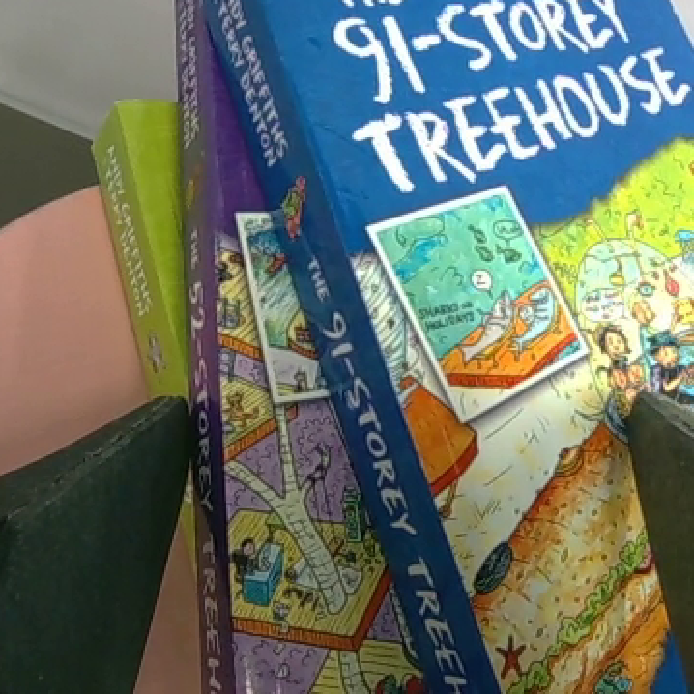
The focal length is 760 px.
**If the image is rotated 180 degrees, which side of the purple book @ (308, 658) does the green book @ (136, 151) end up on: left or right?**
right

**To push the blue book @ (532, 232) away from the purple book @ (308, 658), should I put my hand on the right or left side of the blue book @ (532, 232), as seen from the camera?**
left

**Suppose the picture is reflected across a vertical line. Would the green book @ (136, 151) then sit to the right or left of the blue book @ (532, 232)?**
right

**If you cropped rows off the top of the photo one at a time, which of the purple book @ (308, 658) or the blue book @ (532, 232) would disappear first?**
the blue book

